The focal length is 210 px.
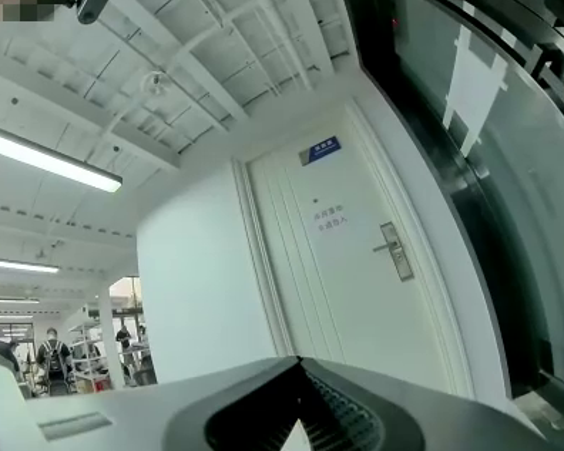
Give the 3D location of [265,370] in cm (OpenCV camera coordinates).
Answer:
(-0.9, 6.6, 8.5)

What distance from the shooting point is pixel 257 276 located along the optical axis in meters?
1.400

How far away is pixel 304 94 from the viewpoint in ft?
5.293

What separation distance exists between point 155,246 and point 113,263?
9.401 ft

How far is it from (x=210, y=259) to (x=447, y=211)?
1.657 meters

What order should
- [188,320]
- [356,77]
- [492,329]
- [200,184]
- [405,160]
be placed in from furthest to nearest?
[200,184] > [188,320] > [356,77] > [405,160] > [492,329]

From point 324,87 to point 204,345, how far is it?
2235 millimetres

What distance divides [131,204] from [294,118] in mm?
2471

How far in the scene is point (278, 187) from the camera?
1547mm

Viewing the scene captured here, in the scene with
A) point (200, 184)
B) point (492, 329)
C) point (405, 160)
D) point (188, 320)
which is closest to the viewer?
point (492, 329)

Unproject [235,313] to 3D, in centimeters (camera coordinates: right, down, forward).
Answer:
(-34.1, 62.0, 144.6)

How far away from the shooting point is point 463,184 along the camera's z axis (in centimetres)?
88.5

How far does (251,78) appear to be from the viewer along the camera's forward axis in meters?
1.654

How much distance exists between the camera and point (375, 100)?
132.3 centimetres

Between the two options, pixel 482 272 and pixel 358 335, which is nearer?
pixel 482 272

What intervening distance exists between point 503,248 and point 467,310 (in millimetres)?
367

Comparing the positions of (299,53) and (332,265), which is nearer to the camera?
(332,265)

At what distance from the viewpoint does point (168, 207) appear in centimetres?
208.2

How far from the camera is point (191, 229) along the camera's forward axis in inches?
72.25

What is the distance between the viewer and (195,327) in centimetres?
160.4

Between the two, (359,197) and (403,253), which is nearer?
(403,253)

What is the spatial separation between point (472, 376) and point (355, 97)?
1902 millimetres

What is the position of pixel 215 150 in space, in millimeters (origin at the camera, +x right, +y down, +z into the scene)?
(-604, -688, 1921)
